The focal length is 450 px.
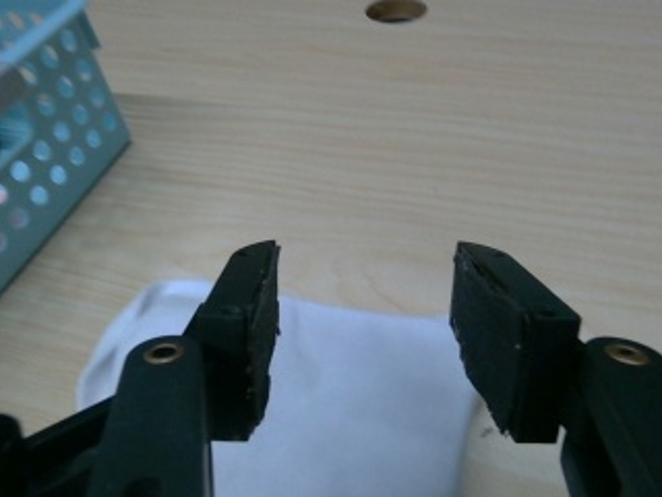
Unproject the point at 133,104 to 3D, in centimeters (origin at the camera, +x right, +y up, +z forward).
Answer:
(-13.5, 9.8, 30.4)

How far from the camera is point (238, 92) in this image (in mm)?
304

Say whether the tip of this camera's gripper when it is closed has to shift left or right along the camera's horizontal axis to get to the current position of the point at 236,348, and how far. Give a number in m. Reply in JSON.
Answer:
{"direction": "left", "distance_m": 0.023}

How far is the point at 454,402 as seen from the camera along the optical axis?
6.28 inches

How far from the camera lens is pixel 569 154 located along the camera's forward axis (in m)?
0.238

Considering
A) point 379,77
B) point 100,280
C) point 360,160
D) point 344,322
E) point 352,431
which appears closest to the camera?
point 352,431

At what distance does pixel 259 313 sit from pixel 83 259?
0.179m

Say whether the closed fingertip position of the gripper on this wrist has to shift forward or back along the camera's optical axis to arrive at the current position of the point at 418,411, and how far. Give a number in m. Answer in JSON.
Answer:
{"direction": "forward", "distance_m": 0.047}

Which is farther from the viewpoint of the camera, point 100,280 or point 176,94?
point 176,94

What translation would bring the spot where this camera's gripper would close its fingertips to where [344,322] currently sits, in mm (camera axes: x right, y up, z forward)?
(-2, -24, 72)

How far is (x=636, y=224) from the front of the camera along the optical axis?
0.205m

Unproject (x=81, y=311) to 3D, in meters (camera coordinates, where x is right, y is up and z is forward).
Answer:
(-0.112, -0.028, 0.199)

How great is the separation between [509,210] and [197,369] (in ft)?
0.620

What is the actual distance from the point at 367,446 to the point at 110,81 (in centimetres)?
31.1

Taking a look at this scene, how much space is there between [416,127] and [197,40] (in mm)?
207

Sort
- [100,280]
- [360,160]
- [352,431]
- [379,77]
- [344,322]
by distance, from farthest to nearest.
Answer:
[379,77], [360,160], [100,280], [344,322], [352,431]

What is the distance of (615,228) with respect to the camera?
205 millimetres

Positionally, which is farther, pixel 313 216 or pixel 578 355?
pixel 313 216

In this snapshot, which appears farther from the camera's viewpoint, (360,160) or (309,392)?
(360,160)

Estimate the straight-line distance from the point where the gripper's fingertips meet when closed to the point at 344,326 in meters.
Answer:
0.075

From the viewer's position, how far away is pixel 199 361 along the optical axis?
0.217 ft

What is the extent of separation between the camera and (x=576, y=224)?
0.208 meters

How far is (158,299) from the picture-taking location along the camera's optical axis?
19.9 centimetres

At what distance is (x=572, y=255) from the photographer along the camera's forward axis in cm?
19.7

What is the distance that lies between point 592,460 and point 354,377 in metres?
0.110

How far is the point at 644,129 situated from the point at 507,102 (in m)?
0.073

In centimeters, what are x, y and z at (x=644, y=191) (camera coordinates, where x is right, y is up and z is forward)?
(15.2, 2.8, 21.8)
